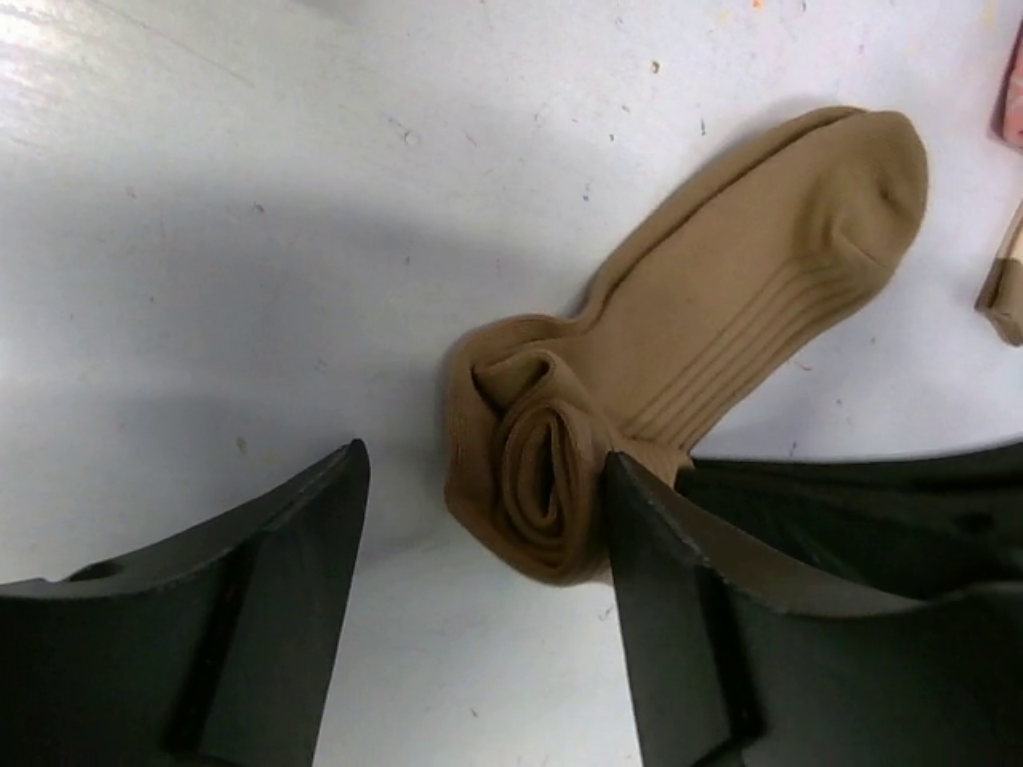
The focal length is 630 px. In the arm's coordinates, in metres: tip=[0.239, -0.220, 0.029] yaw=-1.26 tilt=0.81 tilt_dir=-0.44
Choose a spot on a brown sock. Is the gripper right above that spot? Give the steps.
Brown sock: pixel (784, 238)
Going straight down, the gripper lands at: (455, 443)
Gap right in the image ~ 0.115 m
Gap up in the image ~ 0.047 m
Image right, in the arm's axes = (cos(yaw), sin(yaw)) = (cos(-1.26), sin(-1.26)) = (0.306, -0.952)
Image up, in the arm's axes = (-sin(yaw), cos(yaw)) = (0.952, 0.306)
Move = gap right * image right + gap up * image up = 0.115 * (0.306, -0.952) + 0.047 * (0.952, 0.306) = (0.080, -0.095) m
Goal = tip + move = (0.239, -0.220) + (0.080, -0.095) = (0.319, -0.315) m
Length of the move = sqrt(0.080**2 + (-0.095)**2) = 0.124 m
Lined up (within 0.02 m)? 0.124 >= 0.02, so no
